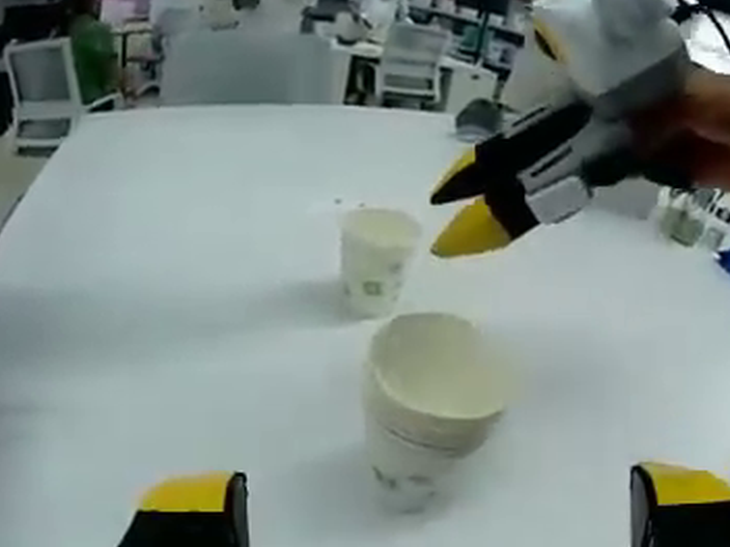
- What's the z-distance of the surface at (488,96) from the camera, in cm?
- Close to 323.6 cm.
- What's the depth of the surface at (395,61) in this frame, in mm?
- 2919 mm from the camera.
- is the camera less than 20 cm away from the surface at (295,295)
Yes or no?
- no
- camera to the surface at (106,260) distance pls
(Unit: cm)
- Maybe 43.9 cm.
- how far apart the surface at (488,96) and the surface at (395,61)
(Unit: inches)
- Best guess: 33.5 in.
